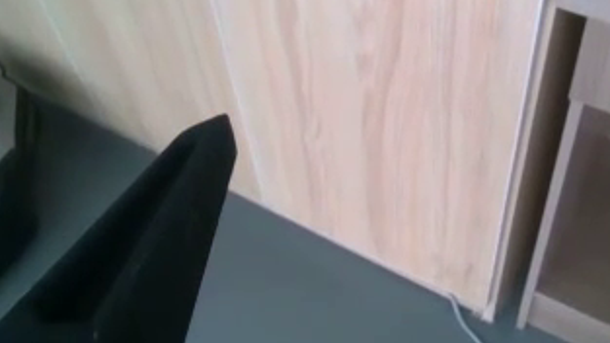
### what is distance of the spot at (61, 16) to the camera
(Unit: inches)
about 44.4 in

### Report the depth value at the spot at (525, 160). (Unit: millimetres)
about 736 mm

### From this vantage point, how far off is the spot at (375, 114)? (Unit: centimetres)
about 82.9 cm

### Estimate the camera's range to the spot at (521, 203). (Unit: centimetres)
about 81.6 cm

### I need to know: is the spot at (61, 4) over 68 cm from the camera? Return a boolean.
true

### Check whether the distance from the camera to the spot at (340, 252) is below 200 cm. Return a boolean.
true

